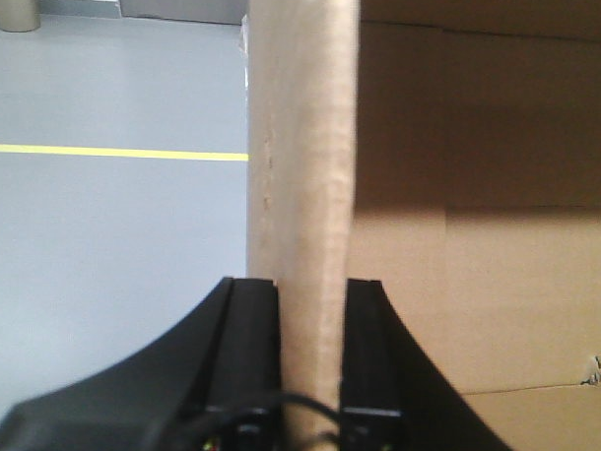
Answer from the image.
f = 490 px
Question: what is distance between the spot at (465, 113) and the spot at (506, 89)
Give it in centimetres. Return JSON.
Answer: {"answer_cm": 4}

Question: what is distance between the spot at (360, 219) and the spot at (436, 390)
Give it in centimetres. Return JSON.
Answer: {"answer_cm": 26}

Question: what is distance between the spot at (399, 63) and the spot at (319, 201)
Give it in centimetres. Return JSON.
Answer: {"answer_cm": 27}

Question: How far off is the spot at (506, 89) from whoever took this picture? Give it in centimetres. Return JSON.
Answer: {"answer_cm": 35}

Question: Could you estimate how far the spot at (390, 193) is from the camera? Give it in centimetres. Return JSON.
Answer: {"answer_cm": 33}

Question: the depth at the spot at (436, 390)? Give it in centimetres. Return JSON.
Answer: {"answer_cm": 8}

